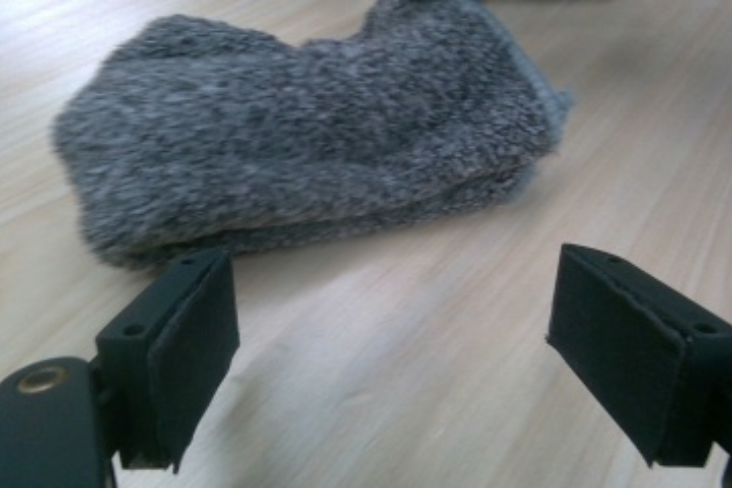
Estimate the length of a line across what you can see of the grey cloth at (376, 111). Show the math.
Physical size ≈ 13.7 cm
Endpoints: (60, 155), (550, 88)
Apparent size = √((550 - 60)² + (155 - 88)²) = 495 px
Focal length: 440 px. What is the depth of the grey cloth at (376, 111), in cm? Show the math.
Depth = focal length × physical size / apparent size = 440 × 13.7 / 495 = 12.2 cm
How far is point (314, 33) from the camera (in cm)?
21.2
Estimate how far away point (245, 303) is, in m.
0.134
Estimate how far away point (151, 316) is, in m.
0.068
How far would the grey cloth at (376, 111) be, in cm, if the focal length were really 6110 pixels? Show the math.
Depth = focal length × physical size / apparent size = 6110 × 13.7 / 495 = 169.1 cm
